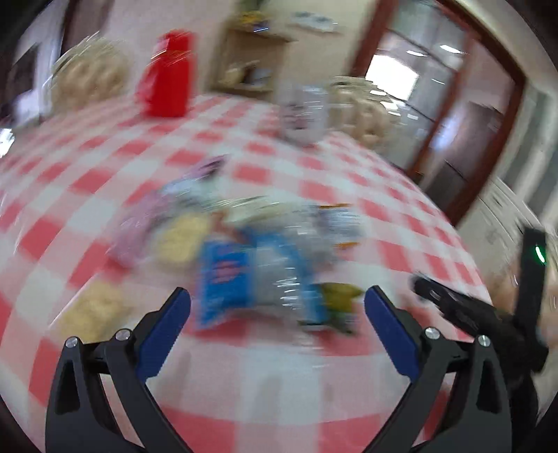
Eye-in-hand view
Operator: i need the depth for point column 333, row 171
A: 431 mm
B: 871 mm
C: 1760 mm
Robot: A: 431 mm
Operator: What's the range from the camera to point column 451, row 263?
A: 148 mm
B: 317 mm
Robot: B: 317 mm
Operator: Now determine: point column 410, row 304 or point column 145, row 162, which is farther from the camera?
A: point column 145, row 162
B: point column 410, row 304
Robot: A: point column 145, row 162
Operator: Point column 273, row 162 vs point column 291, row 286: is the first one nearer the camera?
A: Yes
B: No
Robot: B: No
